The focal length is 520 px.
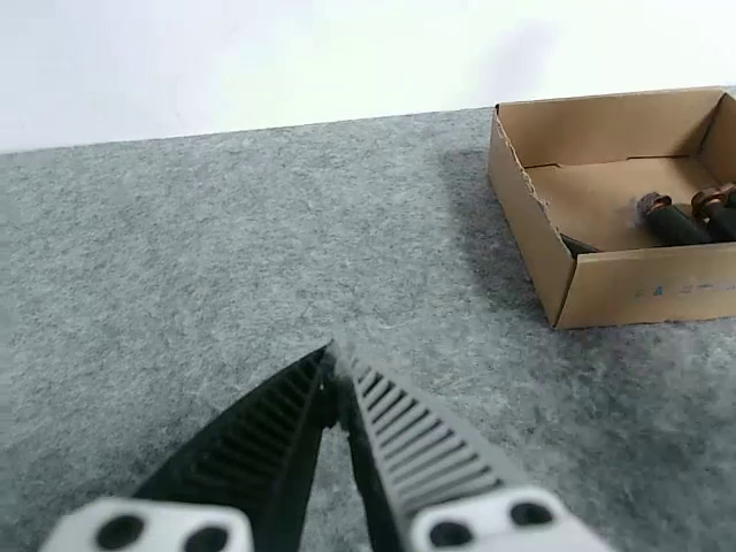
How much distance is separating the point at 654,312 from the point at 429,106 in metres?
0.25

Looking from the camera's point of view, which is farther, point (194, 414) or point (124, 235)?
point (124, 235)

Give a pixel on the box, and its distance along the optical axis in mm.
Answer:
[575, 270], 236 mm

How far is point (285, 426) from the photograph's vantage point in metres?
0.10

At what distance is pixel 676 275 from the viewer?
0.791ft

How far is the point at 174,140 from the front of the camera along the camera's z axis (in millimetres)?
423

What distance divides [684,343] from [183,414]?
0.24 meters

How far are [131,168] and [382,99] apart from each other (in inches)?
8.03

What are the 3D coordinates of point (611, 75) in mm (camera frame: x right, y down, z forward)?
(200, -164, 426)

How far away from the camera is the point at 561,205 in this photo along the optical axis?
33.5 cm

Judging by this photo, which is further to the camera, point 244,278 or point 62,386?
point 244,278

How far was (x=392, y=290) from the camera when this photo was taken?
0.961 feet

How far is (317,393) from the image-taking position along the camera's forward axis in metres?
0.12

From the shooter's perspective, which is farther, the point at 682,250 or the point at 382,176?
the point at 382,176

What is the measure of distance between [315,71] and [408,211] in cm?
14.8

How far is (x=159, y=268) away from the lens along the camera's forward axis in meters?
0.32

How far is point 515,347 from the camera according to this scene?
261 mm

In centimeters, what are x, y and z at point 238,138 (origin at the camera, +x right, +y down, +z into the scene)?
(-10.4, -11.1, 42.0)
